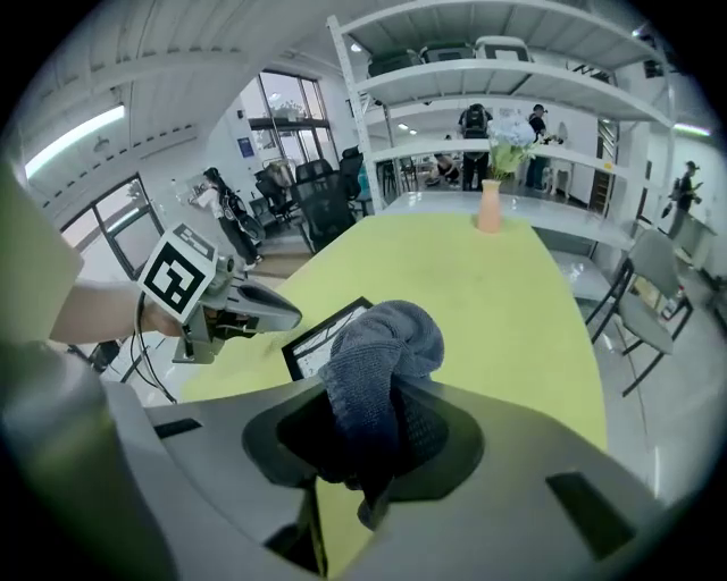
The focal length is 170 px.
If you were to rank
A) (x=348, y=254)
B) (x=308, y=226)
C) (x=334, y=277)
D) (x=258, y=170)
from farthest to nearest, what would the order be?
1. (x=258, y=170)
2. (x=308, y=226)
3. (x=348, y=254)
4. (x=334, y=277)

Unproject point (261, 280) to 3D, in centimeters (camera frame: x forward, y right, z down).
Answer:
(230.0, -150.0, -14.1)

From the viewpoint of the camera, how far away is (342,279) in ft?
1.190

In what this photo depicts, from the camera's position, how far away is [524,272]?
254mm

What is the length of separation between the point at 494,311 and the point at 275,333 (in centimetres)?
35.4

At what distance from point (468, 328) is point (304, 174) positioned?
1767 mm

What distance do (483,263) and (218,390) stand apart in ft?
1.729

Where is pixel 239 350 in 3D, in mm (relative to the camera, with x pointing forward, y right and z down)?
(267, -231, 110)

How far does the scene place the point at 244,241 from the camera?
2.287m

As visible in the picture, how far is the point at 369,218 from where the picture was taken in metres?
0.684

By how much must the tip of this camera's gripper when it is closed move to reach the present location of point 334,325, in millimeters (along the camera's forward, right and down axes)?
(150, -38, 0)

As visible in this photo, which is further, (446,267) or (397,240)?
(397,240)

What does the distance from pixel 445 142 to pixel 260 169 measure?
421.7 centimetres

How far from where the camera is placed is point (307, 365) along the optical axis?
0.695ft

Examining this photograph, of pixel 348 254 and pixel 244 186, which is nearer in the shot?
pixel 348 254

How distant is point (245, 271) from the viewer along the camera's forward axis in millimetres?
2586

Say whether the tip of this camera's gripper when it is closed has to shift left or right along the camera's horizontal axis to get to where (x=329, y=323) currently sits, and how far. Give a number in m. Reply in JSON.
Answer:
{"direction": "left", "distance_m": 0.046}

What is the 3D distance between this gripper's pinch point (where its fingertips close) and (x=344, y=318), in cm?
15.8

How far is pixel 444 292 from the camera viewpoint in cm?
26.8

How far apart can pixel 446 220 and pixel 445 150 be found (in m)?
0.564

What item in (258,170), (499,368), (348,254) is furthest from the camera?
(258,170)

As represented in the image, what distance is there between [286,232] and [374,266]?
3.238 metres

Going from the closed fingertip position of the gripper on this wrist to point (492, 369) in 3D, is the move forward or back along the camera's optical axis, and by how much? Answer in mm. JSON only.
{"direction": "forward", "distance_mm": 52}

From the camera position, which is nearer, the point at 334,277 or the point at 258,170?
the point at 334,277

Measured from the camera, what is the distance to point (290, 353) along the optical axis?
235 millimetres

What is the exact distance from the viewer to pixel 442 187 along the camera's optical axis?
3.380m

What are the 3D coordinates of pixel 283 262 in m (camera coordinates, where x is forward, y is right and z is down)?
(2.309, -1.156, -0.398)
